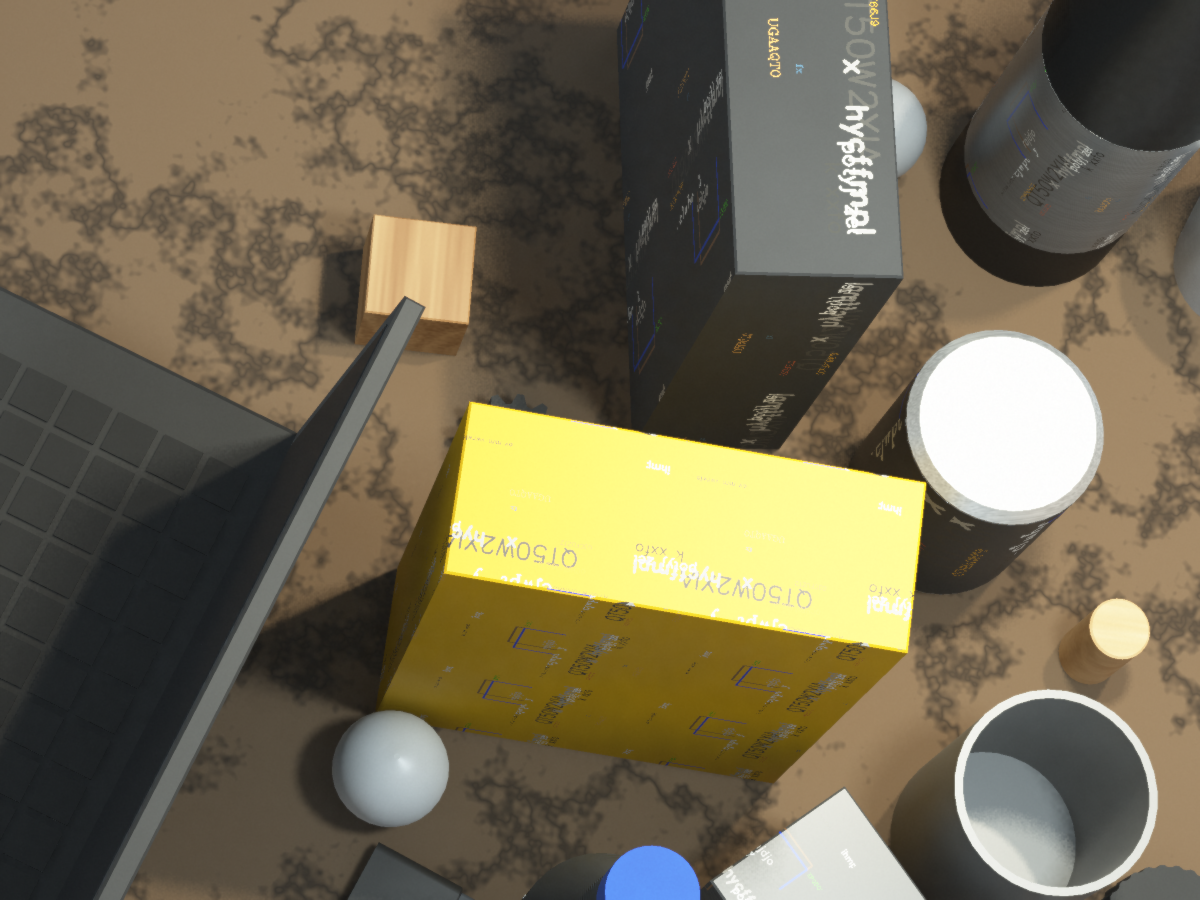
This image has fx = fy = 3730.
gripper opening for the ball at (390, 768) ... 0.04 m
width of the cylinder at (1104, 641) in scene ... 0.02 m
the cylinder at (1104, 641) or the box at (647, 594) in front ... the box
distance the cylinder at (1104, 641) to the ball at (390, 768) ... 0.28 m
the ball at (390, 768) depth ... 1.35 m
